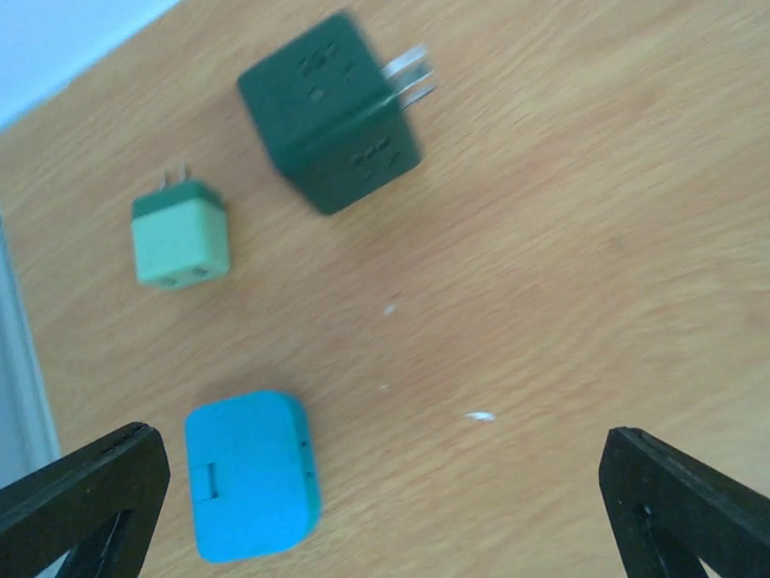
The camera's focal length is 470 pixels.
> Copying the photo's arrangement of the dark green cube adapter at (x=331, y=114) and the small light green plug at (x=178, y=237) onto a shelf, which side would the dark green cube adapter at (x=331, y=114) occupy, left or right?
Right
> Which side of the dark green cube adapter at (x=331, y=114), left or right from the camera's view, is nearer to the small light green plug at (x=178, y=237) for a hand to reach in?
Left
> If you had to nudge the blue plug at (x=250, y=476) into the gripper's reach, which direction, left or right, in the camera frame would you nudge it?
Right
